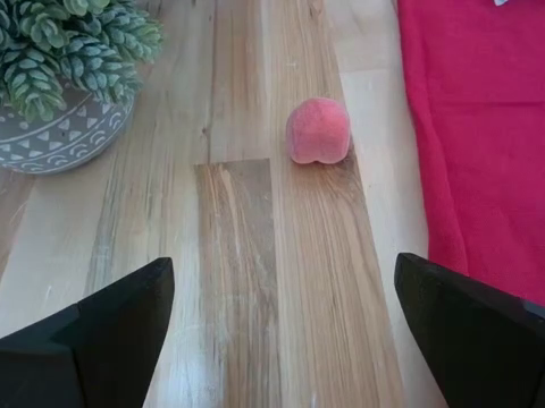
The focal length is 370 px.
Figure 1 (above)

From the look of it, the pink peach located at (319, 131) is 0.173 meters from the camera.
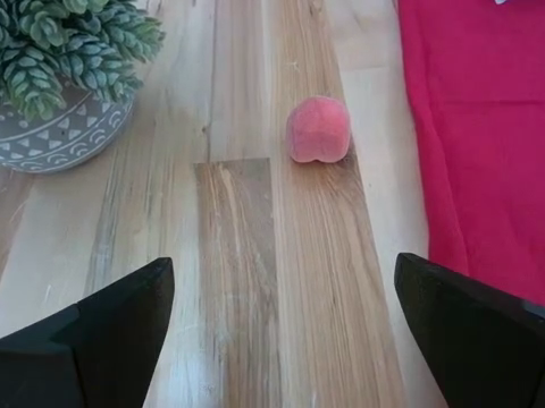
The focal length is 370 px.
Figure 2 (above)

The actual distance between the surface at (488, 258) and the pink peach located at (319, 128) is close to 0.089 meters.
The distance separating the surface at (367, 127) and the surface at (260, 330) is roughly 0.118 meters.
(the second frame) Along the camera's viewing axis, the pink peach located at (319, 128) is 0.173 meters out.
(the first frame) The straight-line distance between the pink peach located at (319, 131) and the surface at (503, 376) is 0.124 meters.
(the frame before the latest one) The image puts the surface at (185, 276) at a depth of 0.161 meters.
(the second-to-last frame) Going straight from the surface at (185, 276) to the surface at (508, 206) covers 0.145 meters.
